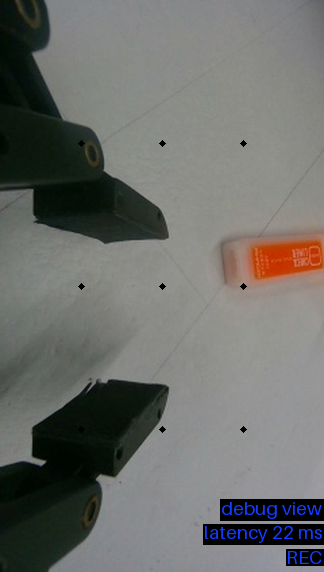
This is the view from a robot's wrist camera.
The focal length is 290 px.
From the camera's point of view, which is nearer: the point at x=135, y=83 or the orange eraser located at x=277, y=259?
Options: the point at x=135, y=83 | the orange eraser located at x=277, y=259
the point at x=135, y=83
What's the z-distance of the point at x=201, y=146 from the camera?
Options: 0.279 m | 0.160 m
0.160 m
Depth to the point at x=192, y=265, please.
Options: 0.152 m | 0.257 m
0.152 m
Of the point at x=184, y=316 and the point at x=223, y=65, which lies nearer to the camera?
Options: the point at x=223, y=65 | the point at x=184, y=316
the point at x=184, y=316
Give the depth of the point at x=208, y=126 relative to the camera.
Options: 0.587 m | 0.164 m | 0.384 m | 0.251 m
0.164 m
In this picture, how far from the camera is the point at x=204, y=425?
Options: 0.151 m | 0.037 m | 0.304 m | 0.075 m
0.151 m
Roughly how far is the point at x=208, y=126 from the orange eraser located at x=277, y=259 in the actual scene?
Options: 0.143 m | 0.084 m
0.084 m
